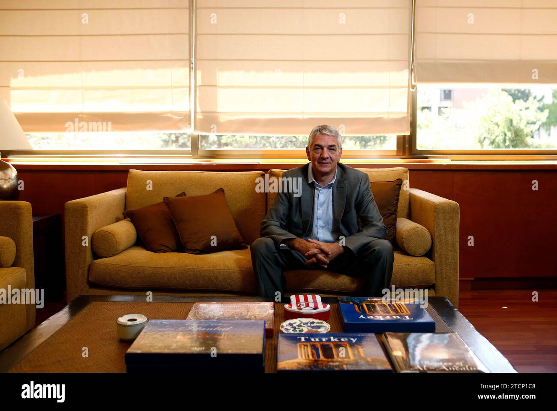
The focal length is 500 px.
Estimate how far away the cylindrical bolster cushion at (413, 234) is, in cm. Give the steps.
Edge pixels: (412, 221), (413, 256)
Real span ≈ 17.9 cm
Span in the image = √((413 - 412)² + (256 - 221)²) = 35 px
Depth = focal length · real span / span in the image = 500 · 17.9 / 35 = 255.7 cm
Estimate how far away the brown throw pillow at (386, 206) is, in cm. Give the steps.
Edge pixels: (385, 181), (393, 243)
Real span ≈ 35.7 cm
Span in the image = √((393 - 385)² + (243 - 181)²) = 63 px
Depth = focal length · real span / span in the image = 500 · 35.7 / 63 = 283.3 cm
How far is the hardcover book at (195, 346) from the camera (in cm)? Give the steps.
Edge pixels: (127, 350), (265, 350)
Real span ≈ 36.6 cm
Span in the image = 265 - 127 = 138 px
Depth = focal length · real span / span in the image = 500 · 36.6 / 138 = 132.6 cm
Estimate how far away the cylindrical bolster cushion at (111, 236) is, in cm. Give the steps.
Edge pixels: (91, 248), (136, 231)
Real span ≈ 25.2 cm
Span in the image = √((136 - 91)² + (248 - 231)²) = 48 px
Depth = focal length · real span / span in the image = 500 · 25.2 / 48 = 262.5 cm
